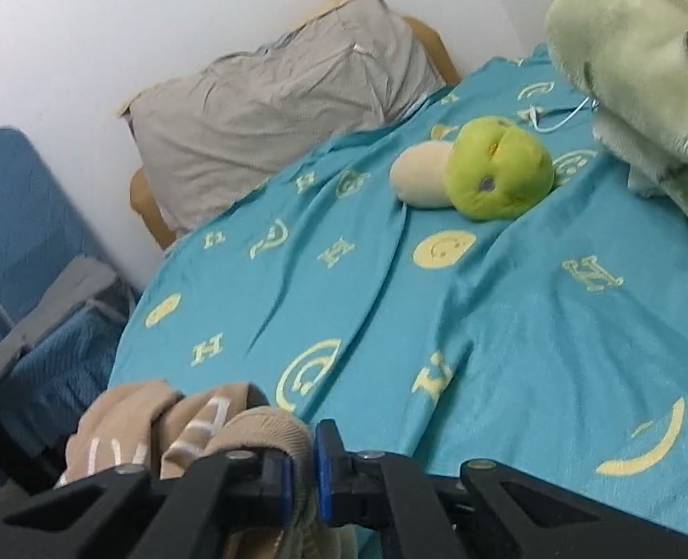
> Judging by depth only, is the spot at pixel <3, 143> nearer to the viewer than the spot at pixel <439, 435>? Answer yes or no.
No.
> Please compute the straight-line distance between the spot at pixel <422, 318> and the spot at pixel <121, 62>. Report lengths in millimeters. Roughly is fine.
1145 mm.
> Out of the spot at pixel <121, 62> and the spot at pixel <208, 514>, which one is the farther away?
The spot at pixel <121, 62>.
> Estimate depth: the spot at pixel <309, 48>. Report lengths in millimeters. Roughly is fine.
1101 mm.
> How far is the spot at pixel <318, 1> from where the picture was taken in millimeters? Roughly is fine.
1203 mm.
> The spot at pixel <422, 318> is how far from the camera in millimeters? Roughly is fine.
383 mm.
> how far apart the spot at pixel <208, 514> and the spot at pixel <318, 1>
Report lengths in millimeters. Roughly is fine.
1374 mm.
